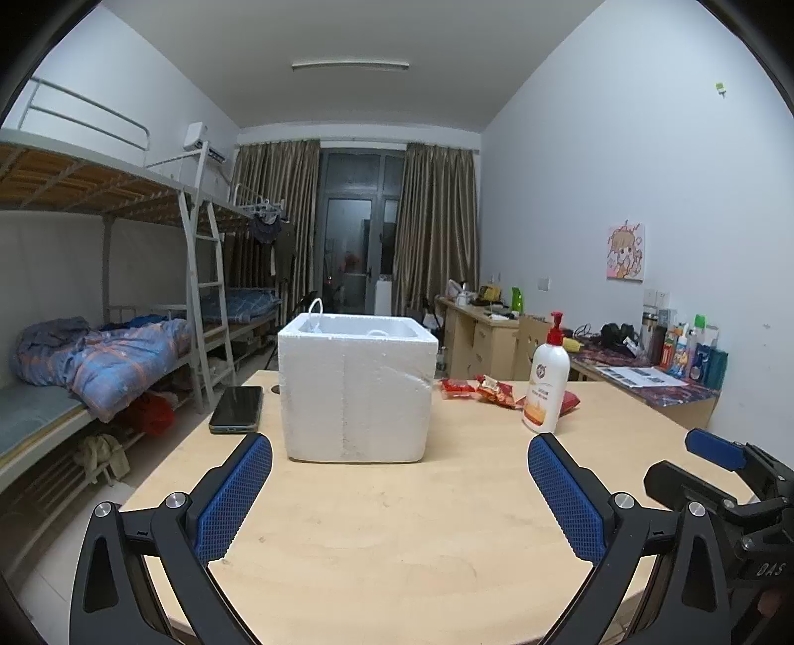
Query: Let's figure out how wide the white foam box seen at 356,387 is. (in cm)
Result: That'd be about 17.5 centimetres.
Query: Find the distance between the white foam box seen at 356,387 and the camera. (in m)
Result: Around 0.332 metres.
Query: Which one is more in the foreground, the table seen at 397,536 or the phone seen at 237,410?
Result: The table is the nearer one.
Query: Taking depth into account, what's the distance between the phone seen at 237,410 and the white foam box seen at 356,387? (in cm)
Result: Close to 24.2 centimetres.
